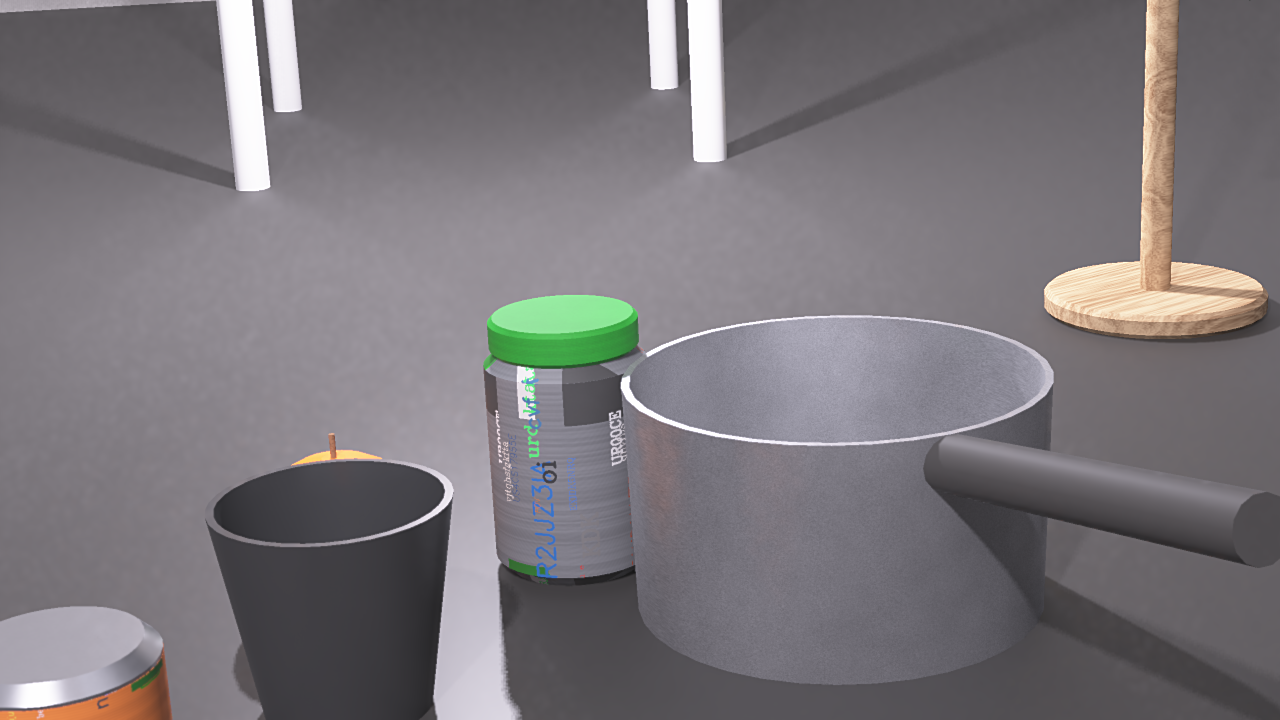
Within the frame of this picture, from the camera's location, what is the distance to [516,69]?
223.1 cm

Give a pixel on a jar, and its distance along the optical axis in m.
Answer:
(561,437), 0.833 m

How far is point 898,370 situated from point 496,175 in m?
0.85

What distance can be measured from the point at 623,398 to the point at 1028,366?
0.17 metres

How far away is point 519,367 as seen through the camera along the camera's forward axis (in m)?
0.83

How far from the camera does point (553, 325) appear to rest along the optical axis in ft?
2.74

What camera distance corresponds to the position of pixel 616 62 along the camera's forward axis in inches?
88.42

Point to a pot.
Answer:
[874,514]

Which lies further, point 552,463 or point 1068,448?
point 1068,448

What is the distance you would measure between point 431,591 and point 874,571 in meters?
0.16

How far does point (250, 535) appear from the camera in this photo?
29.92 inches

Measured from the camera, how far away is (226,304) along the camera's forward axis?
132.7 centimetres

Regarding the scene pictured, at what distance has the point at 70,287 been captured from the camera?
1389mm

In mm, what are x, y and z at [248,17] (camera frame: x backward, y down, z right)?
(-1636, -274, -314)

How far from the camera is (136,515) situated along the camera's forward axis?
0.96 metres

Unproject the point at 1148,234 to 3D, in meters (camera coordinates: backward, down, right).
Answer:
(-1.196, -0.074, 0.298)

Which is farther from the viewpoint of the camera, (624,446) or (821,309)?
(821,309)

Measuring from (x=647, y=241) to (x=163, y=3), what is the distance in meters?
1.76

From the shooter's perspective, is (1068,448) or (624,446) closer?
(624,446)
